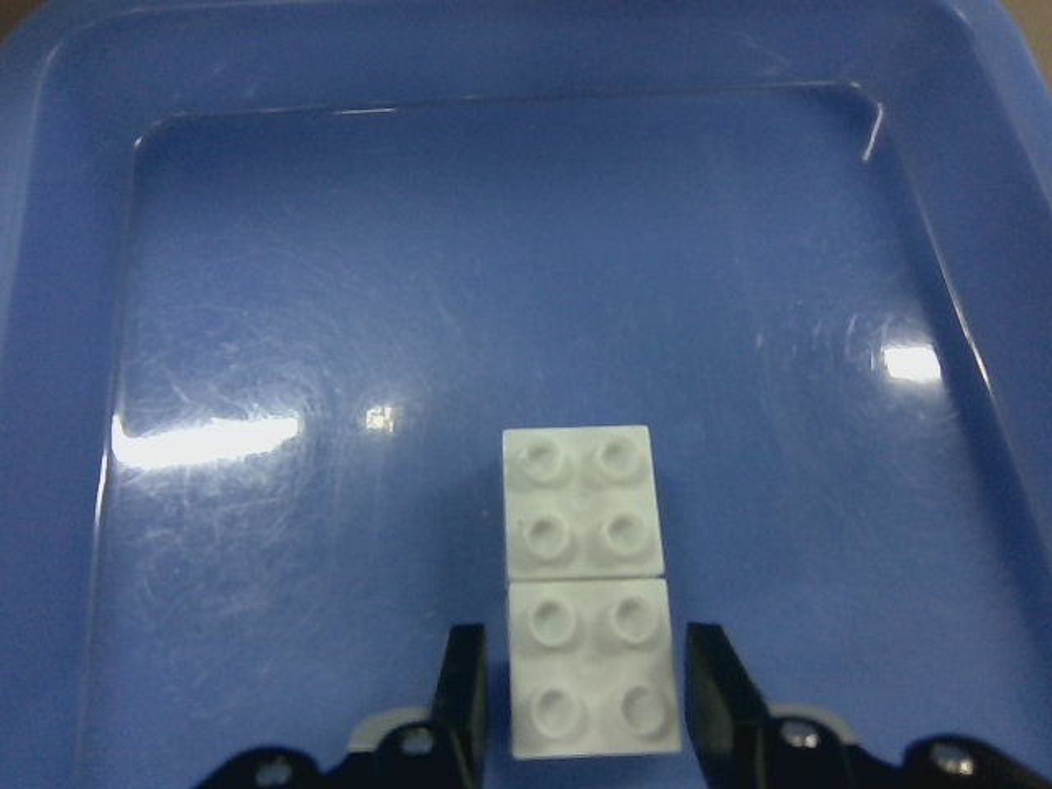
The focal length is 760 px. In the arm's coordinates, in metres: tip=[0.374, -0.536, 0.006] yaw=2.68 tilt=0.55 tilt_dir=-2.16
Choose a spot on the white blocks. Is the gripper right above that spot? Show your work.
White blocks: at (584, 543)
Spot straight below the gripper: (585, 669)
Offset right in the image ≈ -0.001 m
Offset up in the image ≈ 0.022 m
Image right, in the arm's axes = (cos(yaw), sin(yaw)) = (cos(2.68), sin(2.68)) = (-0.895, 0.445)
Image up, in the arm's axes = (-sin(yaw), cos(yaw)) = (-0.445, -0.895)
Move = offset right * image right + offset up * image up = -0.001 * (-0.895, 0.445) + 0.022 * (-0.445, -0.895) = (-0.009, -0.020) m
Goal = tip + move = (0.374, -0.536) + (-0.009, -0.020) = (0.365, -0.556) m
Distance to move = sqrt((-0.009)^2 + (-0.020)^2) = 0.022 m
Lined up (within 0.02 m)? 0.022 >= 0.02, so no
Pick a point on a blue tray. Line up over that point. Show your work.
Blue tray: at (296, 295)
Spot straight below the gripper: (585, 669)
Offset right in the image ≈ -0.069 m
Offset up in the image ≈ 0.092 m
Image right, in the arm's axes = (cos(yaw), sin(yaw)) = (cos(2.68), sin(2.68)) = (-0.895, 0.445)
Image up, in the arm's axes = (-sin(yaw), cos(yaw)) = (-0.445, -0.895)
Move = offset right * image right + offset up * image up = -0.069 * (-0.895, 0.445) + 0.092 * (-0.445, -0.895) = (0.021, -0.113) m
Goal = tip + move = (0.374, -0.536) + (0.021, -0.113) = (0.395, -0.649) m
Distance to move = sqrt(0.021^2 + (-0.113)^2) = 0.115 m
Lined up to begin with (within 0.02 m)? 0.115 >= 0.02, so no
